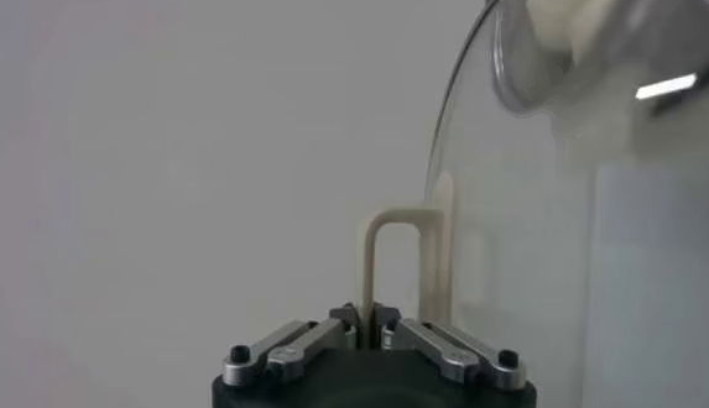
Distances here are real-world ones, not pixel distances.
The straight-line distance between point 274,276 and point 234,79 is 11.7 inches.
A string stretched from point 162,121 to point 84,93 would measure 5.2 inches.
Point 296,315 has a depth from the camera of 23.6 inches.
Seen from the camera, point 84,93 lies at a depth of 24.3 inches.
